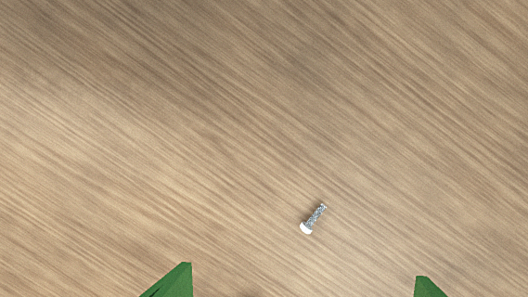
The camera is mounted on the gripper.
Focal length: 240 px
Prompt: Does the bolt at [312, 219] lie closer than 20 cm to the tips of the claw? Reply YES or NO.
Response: YES

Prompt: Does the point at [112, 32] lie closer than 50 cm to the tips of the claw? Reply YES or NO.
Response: YES

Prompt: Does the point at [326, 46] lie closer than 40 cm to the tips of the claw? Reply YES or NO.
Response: YES

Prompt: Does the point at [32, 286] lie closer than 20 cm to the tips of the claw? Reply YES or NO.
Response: NO

